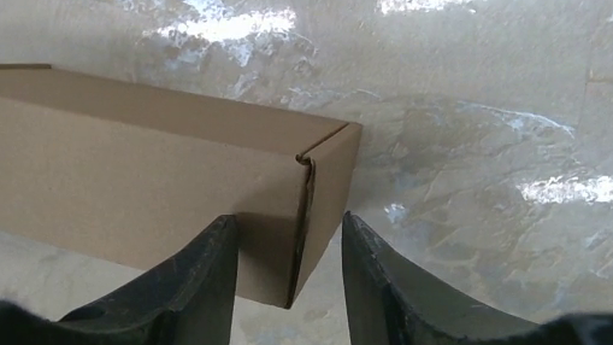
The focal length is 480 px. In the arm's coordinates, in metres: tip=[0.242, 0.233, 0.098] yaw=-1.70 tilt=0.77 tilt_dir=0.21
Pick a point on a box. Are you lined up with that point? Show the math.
Box: pixel (98, 167)
Spot straight below the gripper: (289, 224)
Offset right in the image ≈ -0.066 m
Offset up in the image ≈ 0.016 m
Image right, in the arm's axes = (cos(yaw), sin(yaw)) = (cos(-1.70), sin(-1.70)) = (-0.129, -0.992)
Image up, in the arm's axes = (-sin(yaw), cos(yaw)) = (0.992, -0.129)
Move = offset right × image right + offset up × image up = -0.066 × (-0.129, -0.992) + 0.016 × (0.992, -0.129) = (0.024, 0.063) m
Goal = tip + move = (0.242, 0.233) + (0.024, 0.063) = (0.266, 0.296) m
Distance to move = √(0.024² + 0.063²) = 0.067 m
Lined up (within 0.02 m)? 0.067 ≥ 0.02, so no
